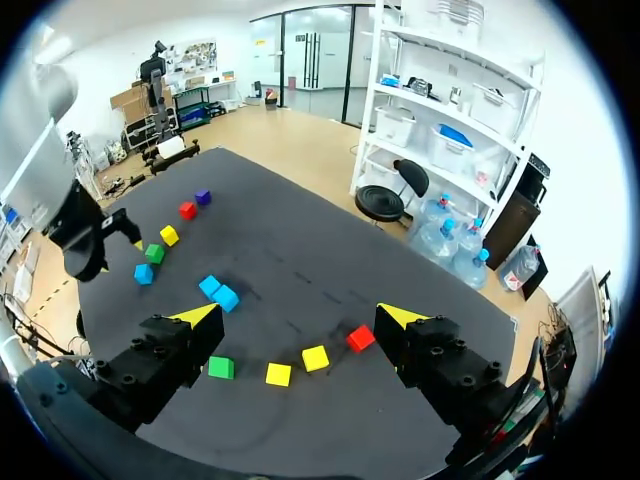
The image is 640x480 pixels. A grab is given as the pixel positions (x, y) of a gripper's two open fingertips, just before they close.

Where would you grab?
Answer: [[133, 285], [159, 266]]

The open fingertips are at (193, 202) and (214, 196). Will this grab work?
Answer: Yes

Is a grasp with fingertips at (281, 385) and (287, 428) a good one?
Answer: No

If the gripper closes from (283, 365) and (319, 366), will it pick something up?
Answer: No

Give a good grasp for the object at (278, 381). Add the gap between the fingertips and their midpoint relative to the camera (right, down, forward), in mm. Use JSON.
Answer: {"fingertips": [[261, 373], [297, 377]], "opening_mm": 52, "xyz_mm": [-39, 207, 253]}

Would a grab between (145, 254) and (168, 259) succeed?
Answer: Yes

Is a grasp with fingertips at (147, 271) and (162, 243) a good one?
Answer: No

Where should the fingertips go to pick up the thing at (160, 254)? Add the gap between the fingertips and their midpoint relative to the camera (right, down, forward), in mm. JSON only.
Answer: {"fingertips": [[145, 265], [168, 248]], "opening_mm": 69, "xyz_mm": [-326, 53, 379]}

